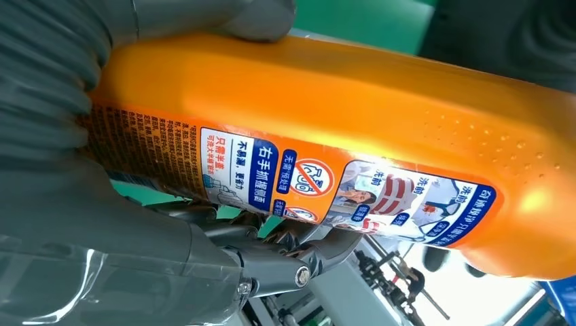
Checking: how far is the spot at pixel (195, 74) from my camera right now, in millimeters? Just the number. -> 108
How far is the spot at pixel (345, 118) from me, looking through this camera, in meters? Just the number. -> 0.106
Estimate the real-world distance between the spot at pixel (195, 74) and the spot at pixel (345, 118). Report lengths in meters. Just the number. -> 0.057
